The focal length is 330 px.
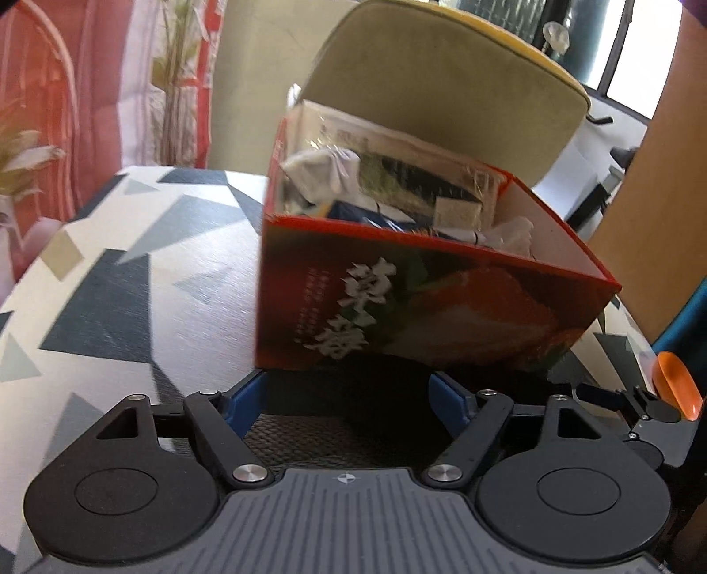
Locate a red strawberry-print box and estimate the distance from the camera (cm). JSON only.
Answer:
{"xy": [441, 300], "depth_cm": 20.6}

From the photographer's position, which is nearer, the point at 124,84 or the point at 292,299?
the point at 292,299

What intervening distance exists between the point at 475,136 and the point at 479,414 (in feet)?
1.490

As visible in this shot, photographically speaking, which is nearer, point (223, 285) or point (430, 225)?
point (223, 285)

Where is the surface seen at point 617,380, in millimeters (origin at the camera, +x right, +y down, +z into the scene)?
(368, 111, 333)

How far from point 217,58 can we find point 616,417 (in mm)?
1759

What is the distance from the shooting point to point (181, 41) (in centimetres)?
41.7

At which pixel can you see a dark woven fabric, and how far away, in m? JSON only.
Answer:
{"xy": [344, 437], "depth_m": 0.204}

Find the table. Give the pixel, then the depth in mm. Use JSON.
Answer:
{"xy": [133, 273], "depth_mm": 270}

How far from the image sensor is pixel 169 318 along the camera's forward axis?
9.73 inches

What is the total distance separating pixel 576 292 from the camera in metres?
0.222

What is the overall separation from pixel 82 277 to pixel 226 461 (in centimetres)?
30.2

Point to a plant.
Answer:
[17, 146]

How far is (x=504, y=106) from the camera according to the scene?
14.44 inches

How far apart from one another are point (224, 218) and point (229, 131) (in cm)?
134.7

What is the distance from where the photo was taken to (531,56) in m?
0.293

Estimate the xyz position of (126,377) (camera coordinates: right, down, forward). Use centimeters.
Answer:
(-16.2, 5.7, 19.8)

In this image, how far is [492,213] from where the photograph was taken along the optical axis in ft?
1.218

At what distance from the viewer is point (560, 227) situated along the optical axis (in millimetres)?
308

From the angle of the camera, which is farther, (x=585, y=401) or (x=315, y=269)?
(x=585, y=401)

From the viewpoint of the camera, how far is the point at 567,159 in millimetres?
1119
